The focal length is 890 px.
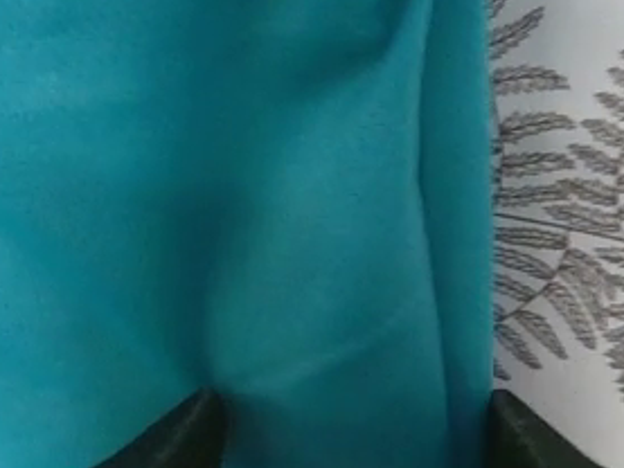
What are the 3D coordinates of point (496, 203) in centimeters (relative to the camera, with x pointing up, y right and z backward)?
(0.5, 2.9, -13.8)

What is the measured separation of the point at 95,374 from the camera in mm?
147

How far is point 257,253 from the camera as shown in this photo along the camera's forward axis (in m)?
0.134

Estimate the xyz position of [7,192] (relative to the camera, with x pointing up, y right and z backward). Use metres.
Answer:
(0.006, -0.046, -0.139)

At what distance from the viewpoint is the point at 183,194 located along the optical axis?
0.138m

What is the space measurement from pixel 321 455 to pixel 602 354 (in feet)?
0.161

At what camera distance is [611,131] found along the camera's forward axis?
0.433 ft

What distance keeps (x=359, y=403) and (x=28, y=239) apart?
0.058 metres

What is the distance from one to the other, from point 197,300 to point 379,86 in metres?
0.045

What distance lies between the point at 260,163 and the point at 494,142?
0.036 meters

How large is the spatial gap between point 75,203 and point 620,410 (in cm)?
9.5

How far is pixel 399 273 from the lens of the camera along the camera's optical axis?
12.9cm

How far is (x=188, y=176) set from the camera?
0.137 meters

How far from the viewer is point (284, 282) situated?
5.22 inches

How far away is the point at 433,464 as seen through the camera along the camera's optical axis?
138mm

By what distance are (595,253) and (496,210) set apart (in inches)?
0.67

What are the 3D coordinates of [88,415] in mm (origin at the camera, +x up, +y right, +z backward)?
(-31, -37, -149)

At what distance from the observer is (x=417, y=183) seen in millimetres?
128
